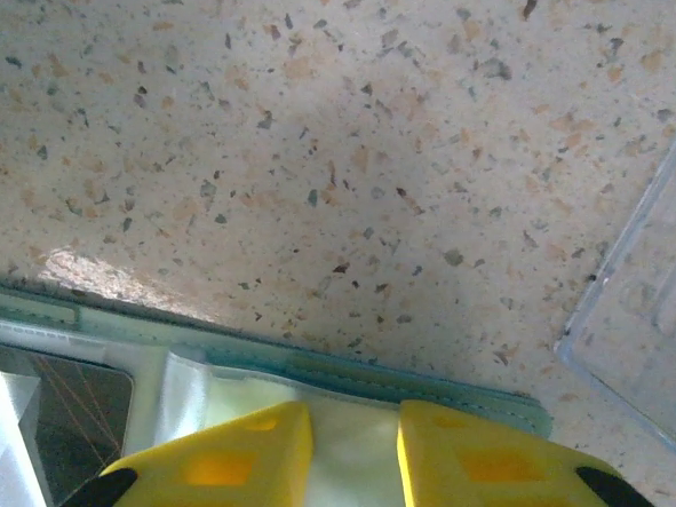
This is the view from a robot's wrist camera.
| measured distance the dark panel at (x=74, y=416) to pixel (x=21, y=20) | 79 millimeters. |
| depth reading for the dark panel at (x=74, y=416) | 95 millimeters. |
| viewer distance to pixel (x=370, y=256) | 91 millimeters. |
